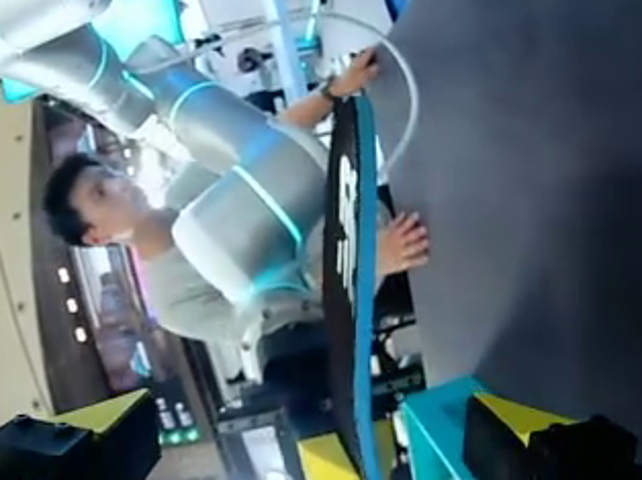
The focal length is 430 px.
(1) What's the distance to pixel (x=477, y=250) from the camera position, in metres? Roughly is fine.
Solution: 0.61
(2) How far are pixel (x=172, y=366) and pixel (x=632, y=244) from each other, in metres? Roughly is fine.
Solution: 6.99
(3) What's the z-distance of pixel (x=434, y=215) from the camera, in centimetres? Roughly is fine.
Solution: 75
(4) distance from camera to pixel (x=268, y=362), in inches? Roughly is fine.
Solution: 11
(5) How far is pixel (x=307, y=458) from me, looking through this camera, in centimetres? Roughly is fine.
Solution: 19
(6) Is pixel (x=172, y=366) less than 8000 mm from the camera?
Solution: Yes.
